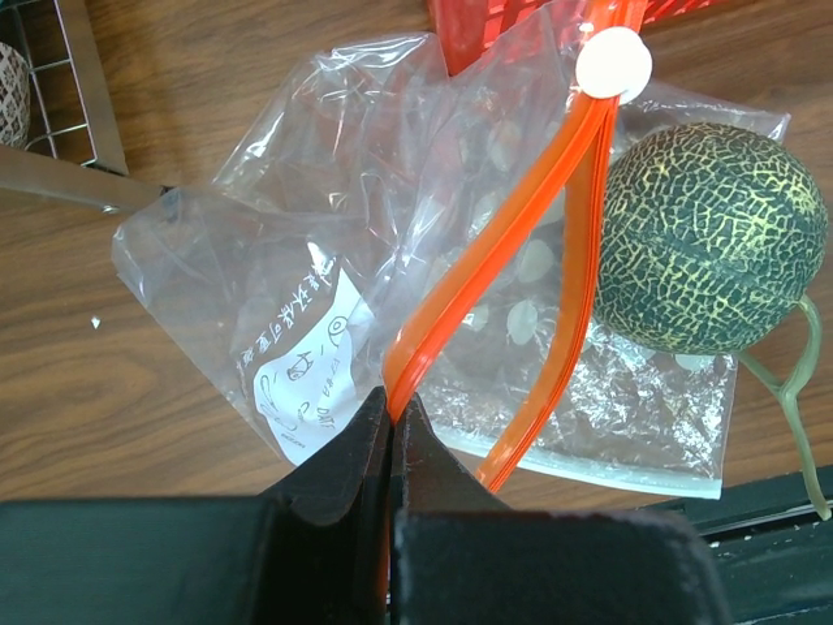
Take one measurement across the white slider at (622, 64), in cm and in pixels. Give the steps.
Physical size ≈ 1.8 cm
Edge pixels: (578, 56), (651, 70)
Size in pixels = √((651 - 578)² + (70 - 56)²) = 74 px
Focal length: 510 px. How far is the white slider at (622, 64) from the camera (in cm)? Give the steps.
Distance = focal length · physical size / size in pixels = 510 · 1.8 / 74 = 12.4 cm
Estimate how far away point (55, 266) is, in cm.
34.1
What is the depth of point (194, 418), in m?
0.353
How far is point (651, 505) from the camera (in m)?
0.354
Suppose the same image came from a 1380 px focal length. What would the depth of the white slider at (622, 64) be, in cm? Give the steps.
Distance = focal length · physical size / size in pixels = 1380 · 1.8 / 74 = 33.6 cm
